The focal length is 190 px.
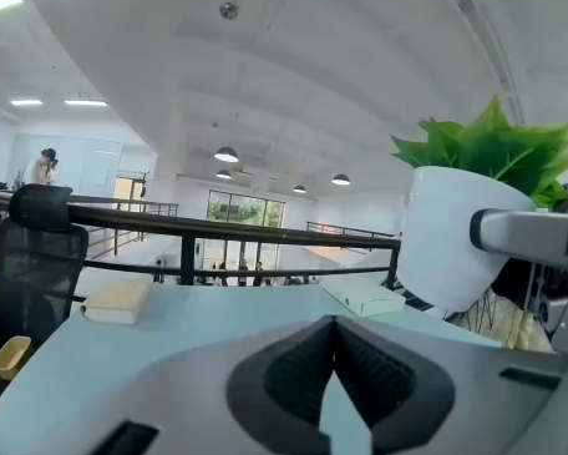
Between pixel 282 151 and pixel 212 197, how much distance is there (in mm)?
3162

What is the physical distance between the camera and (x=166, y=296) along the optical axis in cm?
62.3

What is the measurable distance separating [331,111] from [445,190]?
178.93 inches

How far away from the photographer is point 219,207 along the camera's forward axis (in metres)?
7.296

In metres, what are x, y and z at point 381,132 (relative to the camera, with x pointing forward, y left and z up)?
(3.999, -2.381, 2.453)

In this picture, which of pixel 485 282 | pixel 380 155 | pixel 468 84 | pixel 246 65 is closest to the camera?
pixel 485 282

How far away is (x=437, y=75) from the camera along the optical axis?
1.747 meters

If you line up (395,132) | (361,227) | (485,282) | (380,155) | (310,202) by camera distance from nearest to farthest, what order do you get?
(485,282) → (395,132) → (380,155) → (361,227) → (310,202)

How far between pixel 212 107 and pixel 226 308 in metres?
5.058

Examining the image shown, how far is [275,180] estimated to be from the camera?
7261 millimetres

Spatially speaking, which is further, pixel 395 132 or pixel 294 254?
pixel 294 254

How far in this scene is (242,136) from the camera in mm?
5548

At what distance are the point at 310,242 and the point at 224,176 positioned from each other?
6349 millimetres

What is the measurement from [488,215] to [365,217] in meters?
6.080

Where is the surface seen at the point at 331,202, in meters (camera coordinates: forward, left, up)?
(7.065, -1.836, 0.976)

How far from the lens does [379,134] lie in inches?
160.64

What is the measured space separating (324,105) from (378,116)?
4.009 feet

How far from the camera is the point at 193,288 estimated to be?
2.387ft

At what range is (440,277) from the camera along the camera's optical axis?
0.097 meters

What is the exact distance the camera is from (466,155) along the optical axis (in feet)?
0.303

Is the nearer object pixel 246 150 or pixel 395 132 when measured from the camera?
pixel 395 132

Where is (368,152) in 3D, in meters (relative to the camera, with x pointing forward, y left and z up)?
(5.188, -2.540, 2.374)

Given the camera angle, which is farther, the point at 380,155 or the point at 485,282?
the point at 380,155
